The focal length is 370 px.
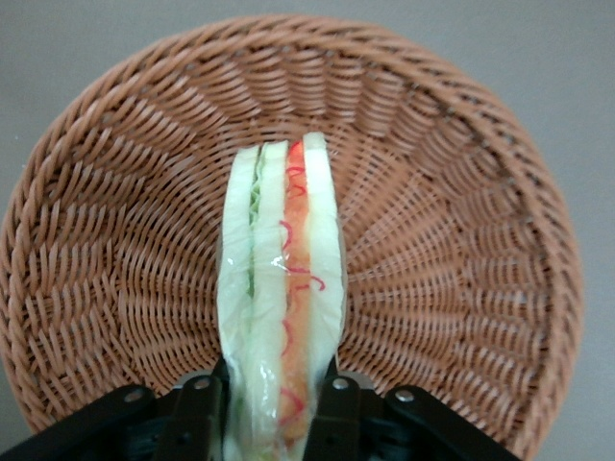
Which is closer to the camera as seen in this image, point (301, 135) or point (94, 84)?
point (94, 84)

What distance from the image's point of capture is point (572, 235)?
0.573ft

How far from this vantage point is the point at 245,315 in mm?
130

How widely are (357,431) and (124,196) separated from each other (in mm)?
187

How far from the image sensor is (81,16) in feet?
0.720

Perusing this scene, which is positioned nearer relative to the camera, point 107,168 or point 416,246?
point 107,168

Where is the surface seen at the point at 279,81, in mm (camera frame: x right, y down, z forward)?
(-16, -78, 188)

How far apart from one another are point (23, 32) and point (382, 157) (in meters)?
0.225

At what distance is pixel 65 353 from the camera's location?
0.684 ft

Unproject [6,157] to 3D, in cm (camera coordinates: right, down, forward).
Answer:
(-18.9, -4.8, 23.1)

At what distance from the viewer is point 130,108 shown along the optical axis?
0.591 feet

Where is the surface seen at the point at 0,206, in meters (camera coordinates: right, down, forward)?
(-0.195, -0.019, 0.234)

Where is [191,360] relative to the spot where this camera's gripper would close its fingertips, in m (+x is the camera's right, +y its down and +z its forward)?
(-0.062, 0.026, 0.069)

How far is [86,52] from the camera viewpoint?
0.729ft

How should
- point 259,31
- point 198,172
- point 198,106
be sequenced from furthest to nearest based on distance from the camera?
1. point 198,172
2. point 198,106
3. point 259,31

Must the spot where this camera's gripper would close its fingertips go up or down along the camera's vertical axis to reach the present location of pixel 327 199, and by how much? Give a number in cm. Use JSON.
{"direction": "up", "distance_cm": 6.7}

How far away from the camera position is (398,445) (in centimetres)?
10.4

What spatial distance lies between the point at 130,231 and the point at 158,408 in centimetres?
13.8

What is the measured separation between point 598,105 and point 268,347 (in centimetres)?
24.2

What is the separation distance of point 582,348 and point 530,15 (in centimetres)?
21.2

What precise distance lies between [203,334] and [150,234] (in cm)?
6.9

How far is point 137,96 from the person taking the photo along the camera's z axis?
0.177 meters

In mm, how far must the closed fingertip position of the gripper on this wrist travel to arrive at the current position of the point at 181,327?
95

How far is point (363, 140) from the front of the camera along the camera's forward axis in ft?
0.700

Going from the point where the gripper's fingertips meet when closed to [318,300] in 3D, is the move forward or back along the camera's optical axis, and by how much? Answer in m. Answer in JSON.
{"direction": "back", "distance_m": 0.031}

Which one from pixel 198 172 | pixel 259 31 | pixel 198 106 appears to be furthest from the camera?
pixel 198 172

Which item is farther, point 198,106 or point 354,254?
point 354,254
